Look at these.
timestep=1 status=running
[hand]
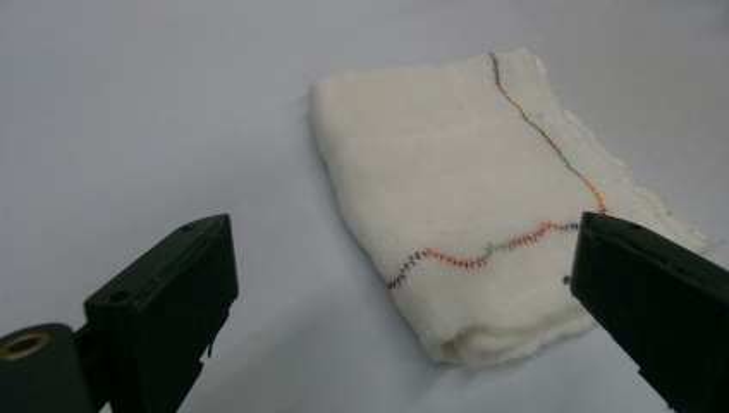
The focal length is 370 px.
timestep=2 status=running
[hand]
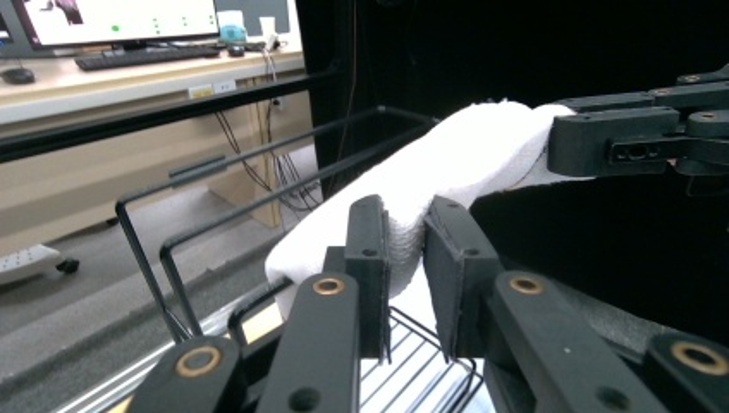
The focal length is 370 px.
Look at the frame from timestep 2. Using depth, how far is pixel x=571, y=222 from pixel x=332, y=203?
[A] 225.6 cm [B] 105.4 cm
[B] 105.4 cm
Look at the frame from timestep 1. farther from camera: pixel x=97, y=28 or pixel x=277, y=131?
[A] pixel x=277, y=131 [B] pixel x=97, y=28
[B] pixel x=97, y=28
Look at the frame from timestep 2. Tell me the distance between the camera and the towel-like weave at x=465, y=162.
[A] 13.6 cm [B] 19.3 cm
[A] 13.6 cm
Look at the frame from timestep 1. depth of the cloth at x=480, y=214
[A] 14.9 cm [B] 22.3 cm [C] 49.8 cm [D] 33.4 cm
[A] 14.9 cm
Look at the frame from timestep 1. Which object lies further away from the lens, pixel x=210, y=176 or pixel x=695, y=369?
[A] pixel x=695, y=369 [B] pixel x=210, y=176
[B] pixel x=210, y=176
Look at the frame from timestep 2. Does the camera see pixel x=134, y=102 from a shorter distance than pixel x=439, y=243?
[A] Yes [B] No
[B] No
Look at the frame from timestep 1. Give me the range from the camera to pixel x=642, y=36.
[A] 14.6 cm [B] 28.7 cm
[B] 28.7 cm
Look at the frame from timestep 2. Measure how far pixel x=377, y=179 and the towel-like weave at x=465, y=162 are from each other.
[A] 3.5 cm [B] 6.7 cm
[A] 3.5 cm
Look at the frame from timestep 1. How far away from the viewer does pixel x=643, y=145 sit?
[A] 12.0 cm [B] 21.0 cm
[B] 21.0 cm
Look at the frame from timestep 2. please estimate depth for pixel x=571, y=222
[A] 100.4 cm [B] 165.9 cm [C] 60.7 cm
[A] 100.4 cm
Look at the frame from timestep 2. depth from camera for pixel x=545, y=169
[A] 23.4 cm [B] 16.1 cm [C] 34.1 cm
[B] 16.1 cm
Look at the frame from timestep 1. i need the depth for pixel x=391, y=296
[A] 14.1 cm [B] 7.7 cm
[A] 14.1 cm
